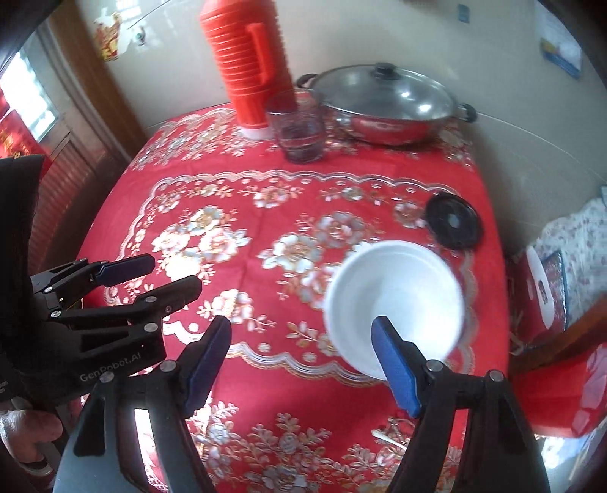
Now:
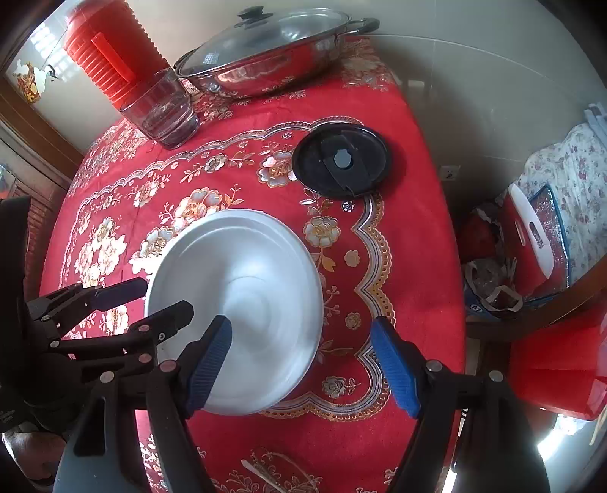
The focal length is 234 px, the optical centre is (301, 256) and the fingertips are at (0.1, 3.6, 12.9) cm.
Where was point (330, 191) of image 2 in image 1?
[446, 241]
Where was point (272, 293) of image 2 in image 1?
[417, 303]
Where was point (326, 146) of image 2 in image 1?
[441, 208]
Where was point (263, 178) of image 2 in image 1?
[397, 218]
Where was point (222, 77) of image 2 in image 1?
[362, 122]
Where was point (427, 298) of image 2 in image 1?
[494, 323]
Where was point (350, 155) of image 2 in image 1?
[458, 220]
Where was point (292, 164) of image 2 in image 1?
[420, 215]
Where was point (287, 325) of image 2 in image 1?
[435, 328]
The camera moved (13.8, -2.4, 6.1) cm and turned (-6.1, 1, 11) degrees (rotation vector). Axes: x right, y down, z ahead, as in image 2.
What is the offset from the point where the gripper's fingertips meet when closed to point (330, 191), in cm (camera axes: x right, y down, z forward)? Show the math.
In image 1: (446, 241)
Lens distortion: too large to triangulate
Estimated depth ≈ 17.2 cm
Right of the camera ≈ 2.2 cm
Down from the camera ≈ -5.0 cm
Offset = (right, down, depth) − fingertips = (2.2, -5.0, 17.2) − (0.1, 3.6, 12.9) = (2.1, -8.6, 4.3) cm
Between the fingers? no
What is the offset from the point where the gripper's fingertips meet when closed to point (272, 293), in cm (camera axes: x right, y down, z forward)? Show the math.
In image 1: (417, 303)
Lens distortion: too large to triangulate
Estimated depth ≈ 16.1 cm
Right of the camera = (x − centre x) × depth / focal length = (272 − 301) × 16.1 / 234 = -2.0 cm
Down from the camera = (y − centre y) × depth / focal length = (293 − 256) × 16.1 / 234 = 2.5 cm
Offset = (right, down, depth) − fingertips = (-2.0, 2.5, 16.1) − (0.1, 3.6, 12.9) = (-2.1, -1.1, 3.2) cm
Between the fingers? no
